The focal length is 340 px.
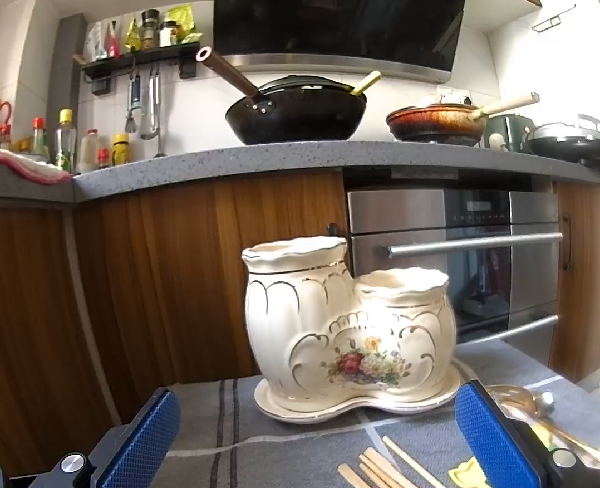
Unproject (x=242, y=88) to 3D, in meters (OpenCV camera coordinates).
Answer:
(-0.116, -0.315, 0.636)

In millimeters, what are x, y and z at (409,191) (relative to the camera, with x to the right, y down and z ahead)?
(198, -99, 603)

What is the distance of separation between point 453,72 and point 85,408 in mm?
1626

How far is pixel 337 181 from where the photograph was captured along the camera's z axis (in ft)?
1.882

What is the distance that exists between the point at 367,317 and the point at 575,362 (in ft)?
3.327

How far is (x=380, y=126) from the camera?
3.893 feet

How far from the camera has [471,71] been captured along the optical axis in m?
1.260

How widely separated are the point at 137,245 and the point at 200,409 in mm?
309

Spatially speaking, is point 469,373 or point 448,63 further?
point 448,63

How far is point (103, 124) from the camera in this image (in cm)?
96.9

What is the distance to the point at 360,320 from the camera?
0.814ft

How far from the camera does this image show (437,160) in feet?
1.909

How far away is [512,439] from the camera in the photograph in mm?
64

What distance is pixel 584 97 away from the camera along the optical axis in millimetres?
837

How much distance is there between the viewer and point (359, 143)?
0.548 meters

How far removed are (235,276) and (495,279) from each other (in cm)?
54.7

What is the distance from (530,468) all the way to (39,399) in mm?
458

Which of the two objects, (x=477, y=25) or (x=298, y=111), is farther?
(x=477, y=25)

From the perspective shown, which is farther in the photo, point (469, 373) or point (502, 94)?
point (502, 94)

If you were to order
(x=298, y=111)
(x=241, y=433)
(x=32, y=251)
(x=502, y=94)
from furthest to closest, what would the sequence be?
(x=502, y=94), (x=298, y=111), (x=32, y=251), (x=241, y=433)

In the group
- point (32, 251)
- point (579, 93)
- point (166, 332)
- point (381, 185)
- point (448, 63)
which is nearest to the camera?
point (32, 251)

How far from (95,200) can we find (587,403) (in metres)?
0.694

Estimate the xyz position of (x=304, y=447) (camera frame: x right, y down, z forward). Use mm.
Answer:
(2, 159, 235)
